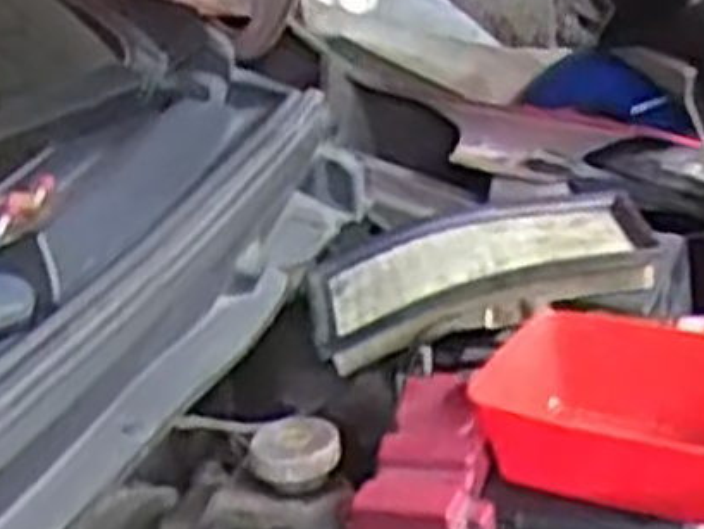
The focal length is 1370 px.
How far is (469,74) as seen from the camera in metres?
2.734

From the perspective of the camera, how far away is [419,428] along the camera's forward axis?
0.708m

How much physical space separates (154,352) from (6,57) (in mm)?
743

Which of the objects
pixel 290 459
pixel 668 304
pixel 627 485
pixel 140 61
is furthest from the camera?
pixel 140 61

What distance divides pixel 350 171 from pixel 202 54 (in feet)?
0.491

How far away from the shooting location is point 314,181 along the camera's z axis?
110.9 cm

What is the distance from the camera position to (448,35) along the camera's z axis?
111.20 inches

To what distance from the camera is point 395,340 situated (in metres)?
0.931

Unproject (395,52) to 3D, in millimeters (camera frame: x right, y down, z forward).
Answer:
(84, -411, 2661)

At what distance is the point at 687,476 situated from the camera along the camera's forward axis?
650 millimetres

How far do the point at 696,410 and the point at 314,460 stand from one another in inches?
9.19

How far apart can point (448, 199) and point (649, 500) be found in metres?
0.494

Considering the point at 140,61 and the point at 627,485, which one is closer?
the point at 627,485

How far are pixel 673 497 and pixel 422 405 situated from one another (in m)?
0.140

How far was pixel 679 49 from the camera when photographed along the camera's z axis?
215.6 centimetres

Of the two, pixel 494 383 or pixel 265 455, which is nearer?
pixel 494 383

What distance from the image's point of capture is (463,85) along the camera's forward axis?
272.9 cm

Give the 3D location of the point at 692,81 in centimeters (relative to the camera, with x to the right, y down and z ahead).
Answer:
(56.1, -30.1, 221.8)

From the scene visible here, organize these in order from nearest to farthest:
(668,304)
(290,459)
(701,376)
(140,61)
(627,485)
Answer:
(627,485) → (701,376) → (290,459) → (668,304) → (140,61)

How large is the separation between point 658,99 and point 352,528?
5.669 feet

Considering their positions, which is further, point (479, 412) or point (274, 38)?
point (274, 38)

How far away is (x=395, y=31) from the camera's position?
272.6cm

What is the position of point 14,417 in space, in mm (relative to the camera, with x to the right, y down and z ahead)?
(-161, 73, 670)
